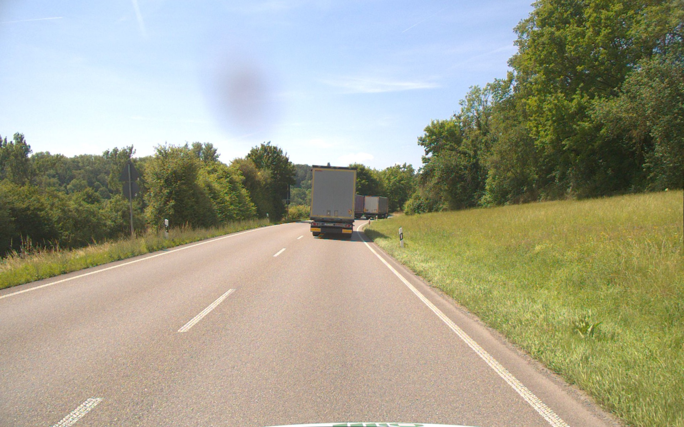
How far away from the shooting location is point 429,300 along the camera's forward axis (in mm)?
10373

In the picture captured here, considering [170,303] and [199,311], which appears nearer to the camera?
[199,311]

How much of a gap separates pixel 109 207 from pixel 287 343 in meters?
75.4

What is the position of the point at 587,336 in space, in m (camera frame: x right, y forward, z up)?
(2.61, 6.26, -1.31)

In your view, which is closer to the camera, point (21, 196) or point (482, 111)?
point (21, 196)

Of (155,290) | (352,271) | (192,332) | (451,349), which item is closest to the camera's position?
(451,349)

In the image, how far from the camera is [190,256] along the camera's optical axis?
18.1 m

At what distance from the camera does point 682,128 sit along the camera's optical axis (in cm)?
3190

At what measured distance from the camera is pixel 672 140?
32.1 m

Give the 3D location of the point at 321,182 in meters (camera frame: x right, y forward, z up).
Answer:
(-1.44, 31.97, 1.46)

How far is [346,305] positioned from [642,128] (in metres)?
32.2

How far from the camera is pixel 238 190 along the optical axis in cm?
4872

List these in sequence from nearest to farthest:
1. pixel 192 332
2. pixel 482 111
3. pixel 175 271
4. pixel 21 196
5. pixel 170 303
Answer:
pixel 192 332 < pixel 170 303 < pixel 175 271 < pixel 21 196 < pixel 482 111

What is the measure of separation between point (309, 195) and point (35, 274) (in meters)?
20.5

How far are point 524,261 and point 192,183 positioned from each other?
83.4ft

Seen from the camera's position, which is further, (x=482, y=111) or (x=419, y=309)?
(x=482, y=111)

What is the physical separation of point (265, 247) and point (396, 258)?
6004 mm

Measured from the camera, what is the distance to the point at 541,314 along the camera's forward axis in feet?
25.5

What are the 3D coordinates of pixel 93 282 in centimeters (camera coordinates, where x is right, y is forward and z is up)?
(-522, 1180, -141)

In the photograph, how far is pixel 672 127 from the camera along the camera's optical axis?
32284 mm

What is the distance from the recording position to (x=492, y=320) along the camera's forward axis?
317 inches

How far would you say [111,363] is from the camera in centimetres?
576

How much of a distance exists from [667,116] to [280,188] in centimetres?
4532
